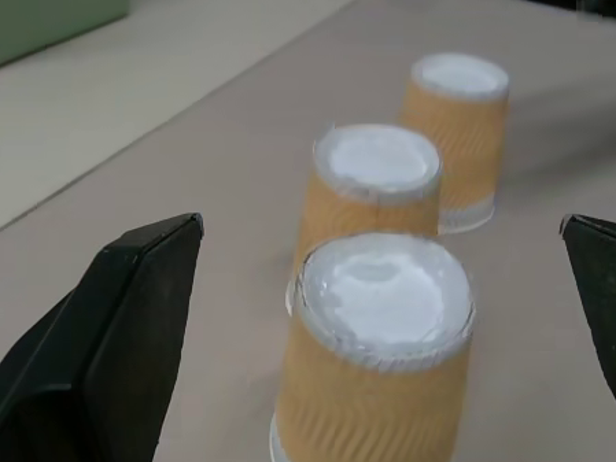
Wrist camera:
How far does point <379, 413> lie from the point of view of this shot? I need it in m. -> 0.153 m
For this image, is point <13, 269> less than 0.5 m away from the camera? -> Yes
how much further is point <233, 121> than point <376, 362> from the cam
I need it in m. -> 0.259 m
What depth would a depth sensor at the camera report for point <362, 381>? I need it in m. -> 0.148 m
